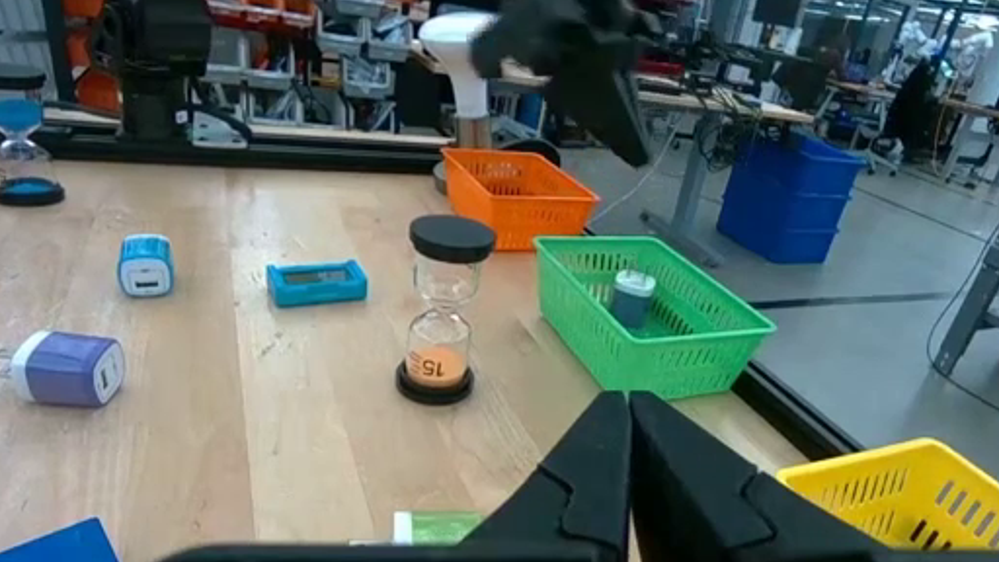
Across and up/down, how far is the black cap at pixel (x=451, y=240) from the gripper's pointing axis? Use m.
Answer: left by 0.069, down by 0.027
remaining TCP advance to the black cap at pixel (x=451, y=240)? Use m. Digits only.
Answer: 0.229
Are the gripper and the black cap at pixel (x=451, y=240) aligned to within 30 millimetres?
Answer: nope
